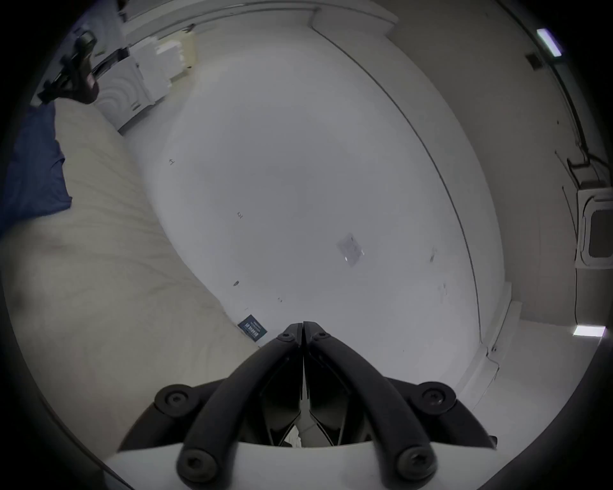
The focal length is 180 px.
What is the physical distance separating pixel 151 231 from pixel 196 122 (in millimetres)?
926

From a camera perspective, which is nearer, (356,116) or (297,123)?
(297,123)

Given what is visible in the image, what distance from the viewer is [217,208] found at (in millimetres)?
1075

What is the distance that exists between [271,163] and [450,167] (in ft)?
5.923

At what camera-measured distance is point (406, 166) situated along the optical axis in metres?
1.559

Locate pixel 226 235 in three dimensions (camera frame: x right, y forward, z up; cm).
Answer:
(-51.5, 109.2, 6.2)

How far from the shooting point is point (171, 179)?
969 millimetres

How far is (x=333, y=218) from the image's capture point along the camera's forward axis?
132.2 centimetres

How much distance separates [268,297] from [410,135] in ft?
7.380

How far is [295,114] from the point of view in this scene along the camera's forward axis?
1.248 m

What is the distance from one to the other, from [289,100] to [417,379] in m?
3.384

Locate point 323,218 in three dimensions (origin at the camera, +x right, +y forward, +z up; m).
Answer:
(0.119, 1.298, 0.195)

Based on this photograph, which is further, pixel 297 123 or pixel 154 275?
pixel 297 123

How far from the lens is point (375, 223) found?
1.441 metres

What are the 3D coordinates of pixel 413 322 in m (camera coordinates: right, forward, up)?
(1.109, 1.560, -0.795)

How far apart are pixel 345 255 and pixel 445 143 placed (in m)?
1.581

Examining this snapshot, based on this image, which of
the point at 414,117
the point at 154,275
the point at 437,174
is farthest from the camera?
the point at 437,174

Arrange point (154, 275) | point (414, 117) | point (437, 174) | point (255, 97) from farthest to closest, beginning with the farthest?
1. point (437, 174)
2. point (414, 117)
3. point (255, 97)
4. point (154, 275)

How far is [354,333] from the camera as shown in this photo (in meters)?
1.360

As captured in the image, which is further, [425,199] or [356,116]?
[425,199]

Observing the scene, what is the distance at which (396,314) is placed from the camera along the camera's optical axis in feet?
4.896

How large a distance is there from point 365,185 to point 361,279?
776mm

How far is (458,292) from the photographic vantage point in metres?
1.806
